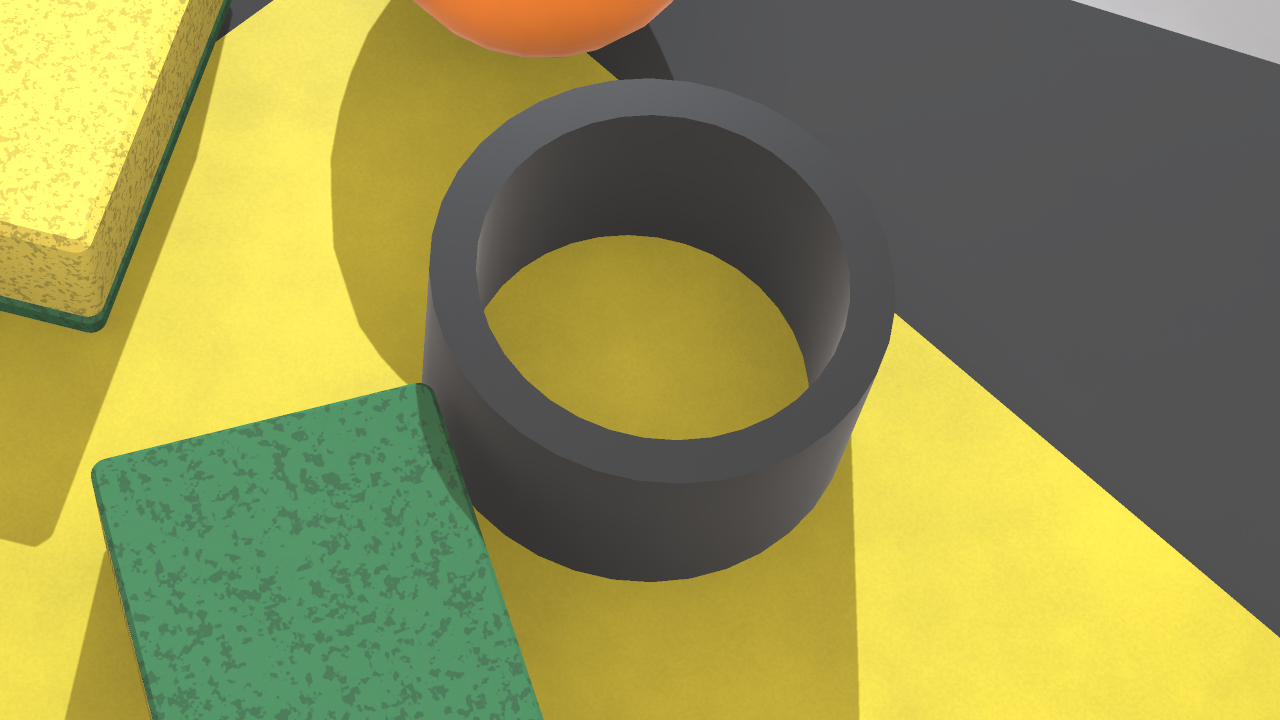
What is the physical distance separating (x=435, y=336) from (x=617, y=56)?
0.388 ft

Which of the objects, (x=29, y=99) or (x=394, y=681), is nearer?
(x=394, y=681)

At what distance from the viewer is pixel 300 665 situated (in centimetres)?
43.7

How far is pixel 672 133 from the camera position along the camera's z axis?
495 mm

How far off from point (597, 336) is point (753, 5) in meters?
0.103

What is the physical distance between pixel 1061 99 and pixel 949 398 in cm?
9.1

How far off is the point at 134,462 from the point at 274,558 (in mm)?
34

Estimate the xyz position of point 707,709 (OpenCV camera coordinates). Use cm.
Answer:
(1.4, 7.2, 47.9)

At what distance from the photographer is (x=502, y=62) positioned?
1.806ft

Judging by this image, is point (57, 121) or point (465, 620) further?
point (57, 121)

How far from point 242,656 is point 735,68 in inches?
7.90

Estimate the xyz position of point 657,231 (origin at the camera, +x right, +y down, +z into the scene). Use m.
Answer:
(0.004, -0.029, 0.530)

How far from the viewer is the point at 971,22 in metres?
0.575

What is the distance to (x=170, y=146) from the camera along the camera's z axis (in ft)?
1.718

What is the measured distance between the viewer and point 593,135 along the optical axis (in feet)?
1.611

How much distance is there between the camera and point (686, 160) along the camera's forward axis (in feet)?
1.651

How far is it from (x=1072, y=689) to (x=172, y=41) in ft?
0.772

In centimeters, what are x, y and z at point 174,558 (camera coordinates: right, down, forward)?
(-8.8, 3.8, 44.4)

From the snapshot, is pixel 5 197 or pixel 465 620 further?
pixel 5 197

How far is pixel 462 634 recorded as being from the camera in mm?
444

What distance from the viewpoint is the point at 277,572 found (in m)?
0.445
